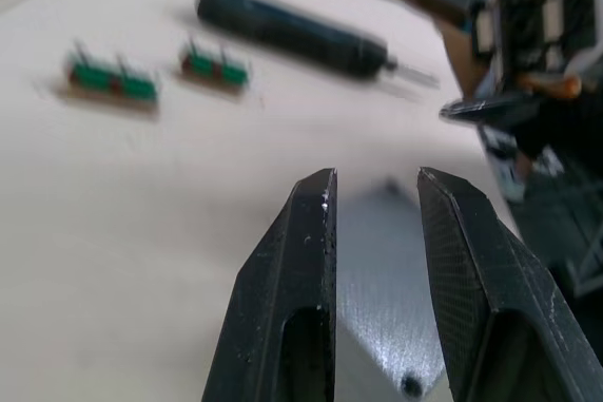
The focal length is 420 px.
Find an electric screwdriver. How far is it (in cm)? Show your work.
Position in the image: (360, 56)
Opposite edges: (312, 59), (324, 23)
Apparent span = √((324 − 312)² + (59 − 23)²) = 38 px
Physical span ≈ 3.2 cm
Depth = focal length × physical span ÷ apparent span = 420 × 3.2 ÷ 38 = 35.4 cm
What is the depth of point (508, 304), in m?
0.058
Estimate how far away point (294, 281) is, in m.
0.061
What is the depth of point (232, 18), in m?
0.337
